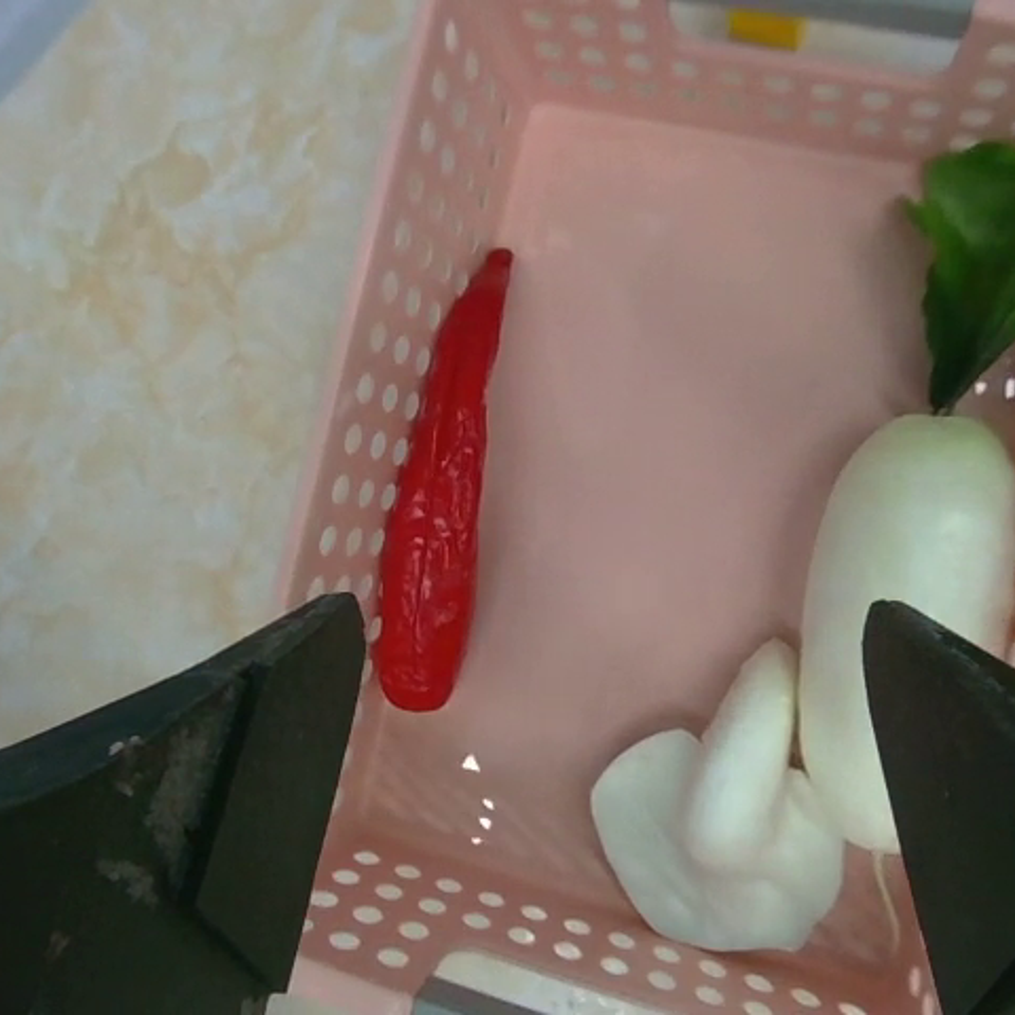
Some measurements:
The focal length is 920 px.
Vertically in the frame, which direction is the green leaf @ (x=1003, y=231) from the red chili: down or up?
Answer:
up
Keeping the green leaf where it is, which way must the red chili be moved to reach it, right or left?
Answer:
right
Is the red chili too wide to go between the gripper's fingers at their full opening of 0.06 m? Write 1 for yes and 0 for no.
Answer:
0
